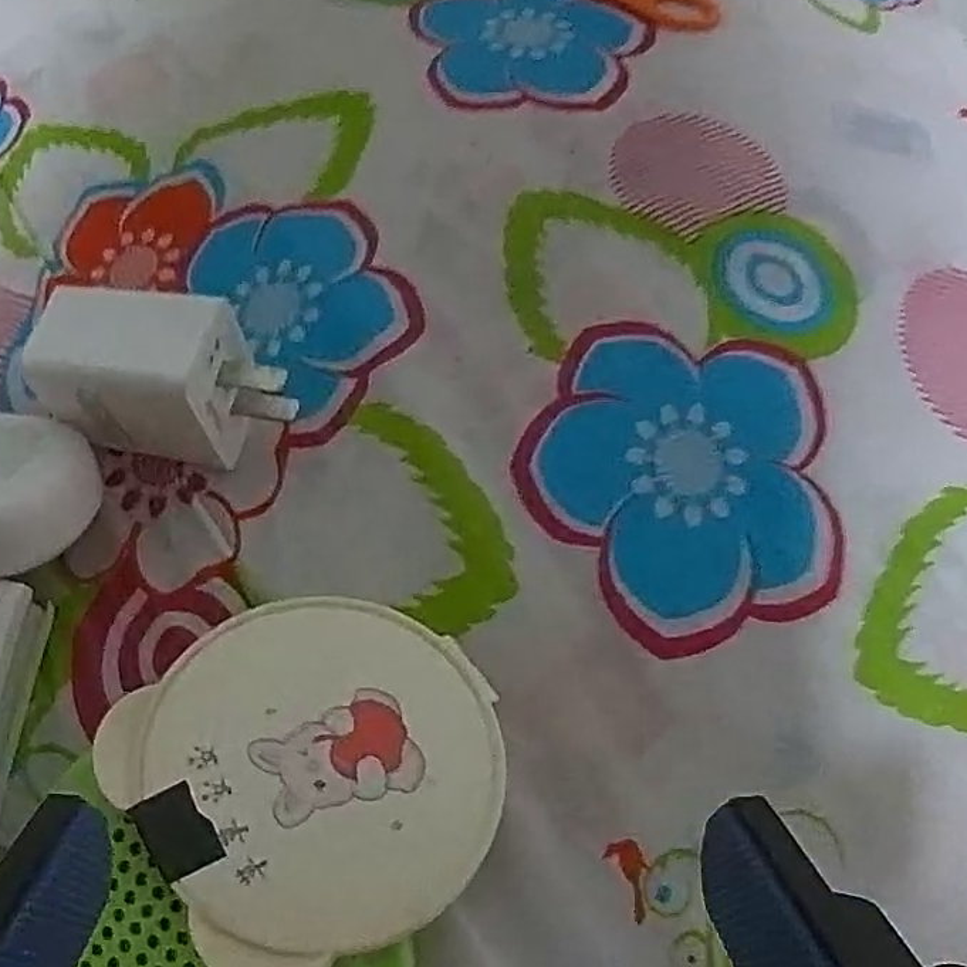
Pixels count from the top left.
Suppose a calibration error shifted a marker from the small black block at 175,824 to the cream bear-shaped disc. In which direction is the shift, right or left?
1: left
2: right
2: right
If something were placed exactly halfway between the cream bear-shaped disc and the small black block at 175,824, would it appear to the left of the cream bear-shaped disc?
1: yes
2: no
1: yes
